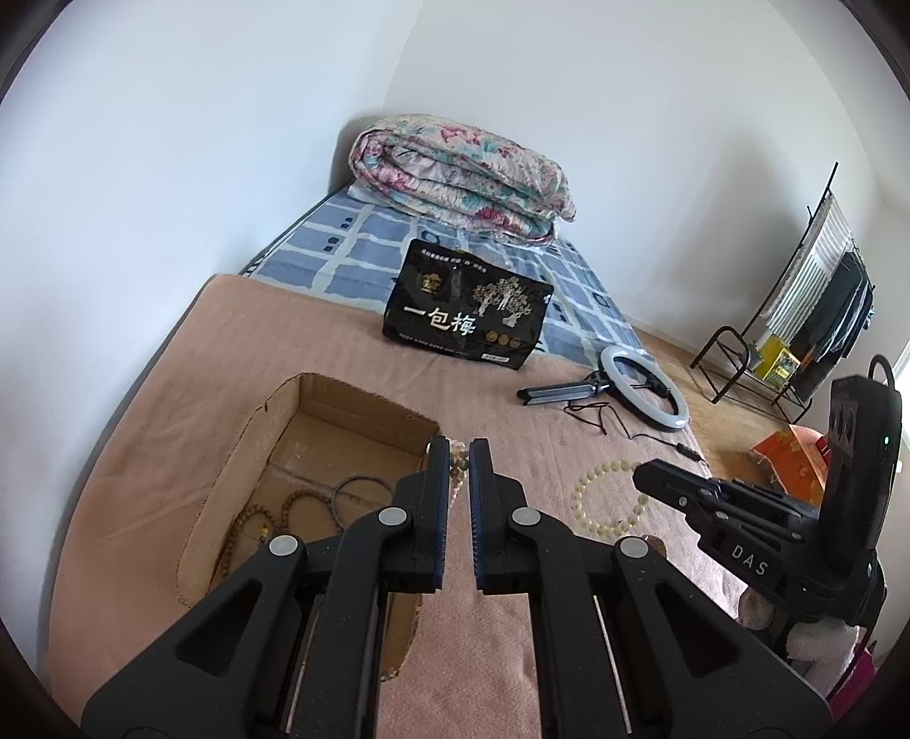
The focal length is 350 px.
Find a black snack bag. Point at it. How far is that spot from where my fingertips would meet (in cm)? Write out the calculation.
Where the fingertips would meet: at (456, 450), depth ≈ 13.1 cm
Black snack bag: at (456, 303), depth ≈ 51.0 cm
Ahead = object depth - fingertip depth = 51.0 - 13.1 = 37.9 cm
Right of the fingertips ≈ 0.0 cm
Down from the fingertips ≈ -11.5 cm
Distance = sqrt(ahead^2 + right^2 + down^2) = sqrt(37.9^2 + 0.0^2 + (-11.5)^2) = 39.6 cm
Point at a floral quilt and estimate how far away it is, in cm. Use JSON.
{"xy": [469, 178], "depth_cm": 98.4}
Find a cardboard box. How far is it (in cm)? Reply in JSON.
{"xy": [320, 430], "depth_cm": 36.0}
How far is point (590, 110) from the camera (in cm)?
118.9
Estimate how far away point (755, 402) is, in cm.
193.0
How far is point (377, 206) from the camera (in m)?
1.008
